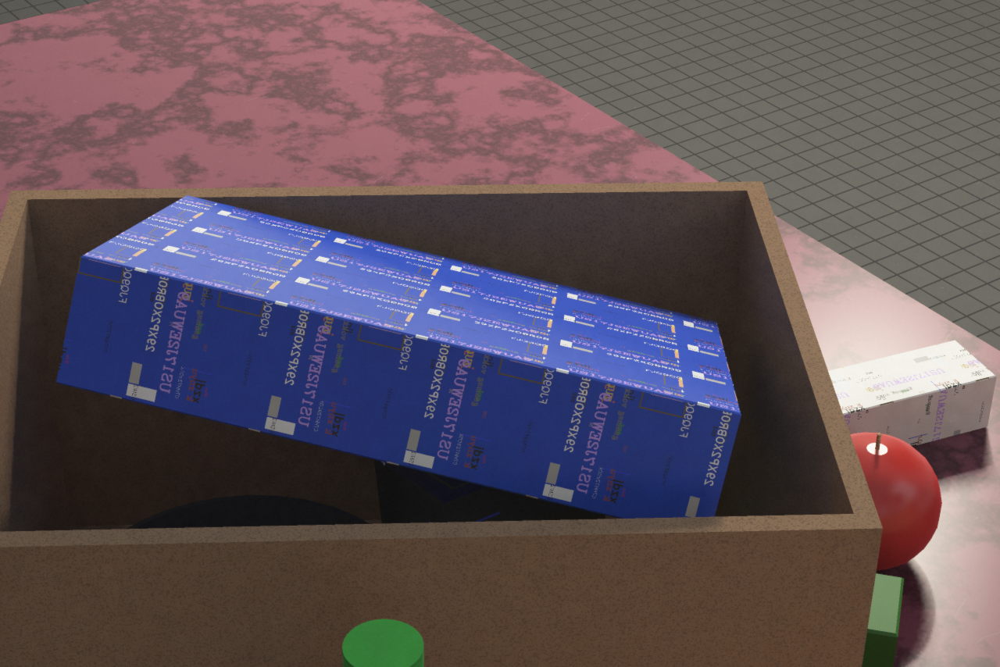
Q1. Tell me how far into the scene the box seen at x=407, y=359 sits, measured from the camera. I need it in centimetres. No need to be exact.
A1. It's 83 centimetres away.

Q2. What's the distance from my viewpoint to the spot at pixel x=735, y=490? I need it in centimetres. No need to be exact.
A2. Around 110 centimetres.

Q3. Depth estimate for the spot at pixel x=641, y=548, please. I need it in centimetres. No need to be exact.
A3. About 80 centimetres.

